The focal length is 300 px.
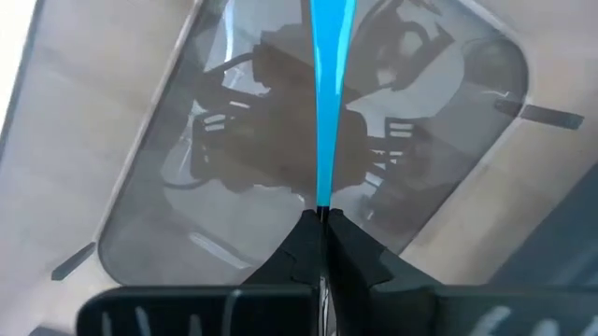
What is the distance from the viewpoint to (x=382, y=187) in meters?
0.126

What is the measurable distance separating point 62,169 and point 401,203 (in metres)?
0.143

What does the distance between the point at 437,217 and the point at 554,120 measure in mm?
57

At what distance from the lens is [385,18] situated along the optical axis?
4.12 inches

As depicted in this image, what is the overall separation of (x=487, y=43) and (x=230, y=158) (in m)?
0.104

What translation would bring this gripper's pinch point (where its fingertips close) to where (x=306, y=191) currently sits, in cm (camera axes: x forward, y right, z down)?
(1.8, -0.7, -0.9)

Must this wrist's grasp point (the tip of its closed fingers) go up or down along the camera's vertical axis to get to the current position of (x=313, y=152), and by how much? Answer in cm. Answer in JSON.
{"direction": "up", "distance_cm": 2.5}

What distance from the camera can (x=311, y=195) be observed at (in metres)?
0.127

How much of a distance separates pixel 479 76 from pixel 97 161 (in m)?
0.153

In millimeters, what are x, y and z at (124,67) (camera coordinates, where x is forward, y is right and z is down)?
(111, -64, -38)

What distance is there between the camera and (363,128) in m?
0.118

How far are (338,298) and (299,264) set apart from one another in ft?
0.092

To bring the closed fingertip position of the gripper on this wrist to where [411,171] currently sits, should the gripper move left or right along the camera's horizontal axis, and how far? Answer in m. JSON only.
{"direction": "right", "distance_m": 0.036}

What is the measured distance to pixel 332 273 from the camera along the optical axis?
9.3 cm

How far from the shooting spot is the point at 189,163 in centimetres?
12.4

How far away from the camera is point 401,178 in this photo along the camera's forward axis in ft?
0.408

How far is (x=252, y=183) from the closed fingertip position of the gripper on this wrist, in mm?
36

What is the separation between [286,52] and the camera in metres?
0.109

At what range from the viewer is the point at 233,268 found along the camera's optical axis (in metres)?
0.141

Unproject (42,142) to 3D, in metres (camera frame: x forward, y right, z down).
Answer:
(0.121, -0.103, -0.011)

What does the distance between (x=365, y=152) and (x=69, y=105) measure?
0.117 m

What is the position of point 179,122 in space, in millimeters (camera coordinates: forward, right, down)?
(118, -46, -18)
